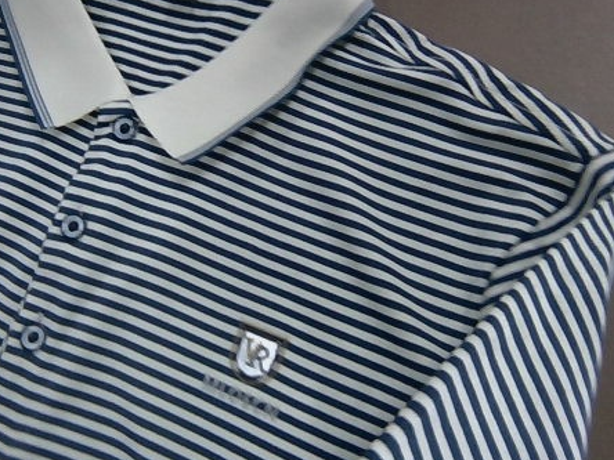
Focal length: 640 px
Which is nearest the camera out of the spot at pixel [311, 171] and the spot at pixel [570, 431]?
A) the spot at pixel [570, 431]
B) the spot at pixel [311, 171]
-> A)
Less than 50cm between the lens and the spot at pixel [426, 231]?
A) Yes
B) No
-> A)
Can you estimate how far the spot at pixel [426, 231] is from the spot at pixel [570, 431]?
A) 8.9cm
B) 37.3cm
C) 4.3cm
D) 18.2cm
-> A)
What is the true 3D distance from the spot at pixel [293, 381] to the spot at pixel [311, 171]?
A) 15.9cm
B) 4.6cm
C) 8.5cm
-> C)
Between the spot at pixel [268, 10] and the spot at pixel [582, 177], what's the distance?
A) 23.6cm
B) 14.7cm
C) 5.7cm
D) 9.2cm
-> B)
Can you tell how far the spot at pixel [195, 220] is from the camera?
A) 26.9cm
B) 48.8cm
-> A)
